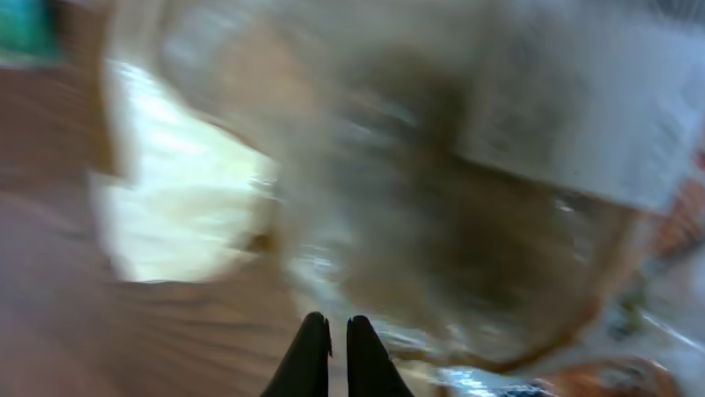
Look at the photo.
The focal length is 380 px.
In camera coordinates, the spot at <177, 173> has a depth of 18.1 centimeters.
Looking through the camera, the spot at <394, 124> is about 13.0 centimeters away.
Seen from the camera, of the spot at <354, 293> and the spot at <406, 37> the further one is the spot at <354, 293>.
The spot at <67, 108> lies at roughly 20.8 centimeters from the camera.
